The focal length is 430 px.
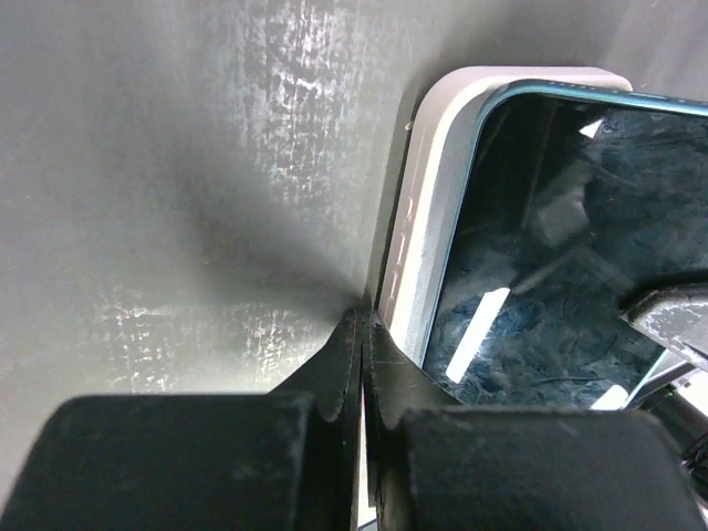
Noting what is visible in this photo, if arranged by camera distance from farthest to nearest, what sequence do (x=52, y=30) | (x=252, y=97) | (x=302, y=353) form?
1. (x=302, y=353)
2. (x=252, y=97)
3. (x=52, y=30)

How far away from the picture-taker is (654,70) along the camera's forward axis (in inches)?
5.80

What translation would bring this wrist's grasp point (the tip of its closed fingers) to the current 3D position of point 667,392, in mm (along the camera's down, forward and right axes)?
(128, 350, 359)

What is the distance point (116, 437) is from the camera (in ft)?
0.106

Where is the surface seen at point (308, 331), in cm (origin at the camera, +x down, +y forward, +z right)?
(2.1, 14.2, -1.7)

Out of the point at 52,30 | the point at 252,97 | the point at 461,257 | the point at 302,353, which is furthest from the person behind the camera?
the point at 302,353

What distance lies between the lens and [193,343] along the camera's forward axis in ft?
0.396

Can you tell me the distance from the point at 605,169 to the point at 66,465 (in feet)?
0.382

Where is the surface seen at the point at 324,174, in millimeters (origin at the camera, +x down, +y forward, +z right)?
(-23, 108, -9)

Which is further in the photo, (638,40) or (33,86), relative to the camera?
(638,40)

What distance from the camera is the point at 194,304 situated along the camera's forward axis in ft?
0.370

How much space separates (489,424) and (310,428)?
0.049 feet

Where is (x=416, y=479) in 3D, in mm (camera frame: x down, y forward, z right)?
(15, 31, 4)

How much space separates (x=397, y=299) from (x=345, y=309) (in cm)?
2.1

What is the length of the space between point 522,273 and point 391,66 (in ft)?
0.222

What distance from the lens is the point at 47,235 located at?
8.5 cm

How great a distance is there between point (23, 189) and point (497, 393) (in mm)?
149

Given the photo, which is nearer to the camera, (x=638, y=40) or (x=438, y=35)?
(x=438, y=35)

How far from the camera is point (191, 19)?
0.075 meters

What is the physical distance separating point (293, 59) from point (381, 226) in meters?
0.055

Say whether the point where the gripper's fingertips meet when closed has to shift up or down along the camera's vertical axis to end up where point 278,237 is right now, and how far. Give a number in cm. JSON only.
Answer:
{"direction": "up", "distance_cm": 2.7}

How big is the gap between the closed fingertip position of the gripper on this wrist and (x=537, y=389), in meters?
0.067

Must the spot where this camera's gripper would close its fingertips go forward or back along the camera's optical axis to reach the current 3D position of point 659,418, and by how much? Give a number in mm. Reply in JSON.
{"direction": "forward", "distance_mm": 340}

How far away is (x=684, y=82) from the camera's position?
160 millimetres

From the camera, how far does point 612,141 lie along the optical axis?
0.101 metres

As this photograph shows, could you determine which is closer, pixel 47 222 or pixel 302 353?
pixel 47 222

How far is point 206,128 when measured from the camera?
87mm
